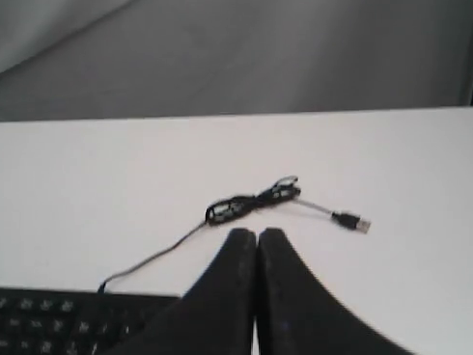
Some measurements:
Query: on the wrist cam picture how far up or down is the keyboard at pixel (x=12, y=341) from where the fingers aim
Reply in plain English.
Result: Aligning the fingers with the keyboard at pixel (x=12, y=341), as seen in the wrist camera, takes a vertical move of 20.6 cm down.
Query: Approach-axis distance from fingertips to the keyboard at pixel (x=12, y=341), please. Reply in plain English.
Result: Projected onto the approach axis, the distance from the fingertips to the keyboard at pixel (x=12, y=341) comes to 21.5 cm.
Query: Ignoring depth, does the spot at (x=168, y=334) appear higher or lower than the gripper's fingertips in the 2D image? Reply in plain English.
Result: In the 2D image, the spot at (x=168, y=334) appears lower than the gripper's fingertips.
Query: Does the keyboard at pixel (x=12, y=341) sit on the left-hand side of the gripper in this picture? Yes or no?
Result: yes
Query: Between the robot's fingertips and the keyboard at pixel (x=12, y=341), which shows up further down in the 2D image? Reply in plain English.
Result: The keyboard at pixel (x=12, y=341) is further down in the 2D image.
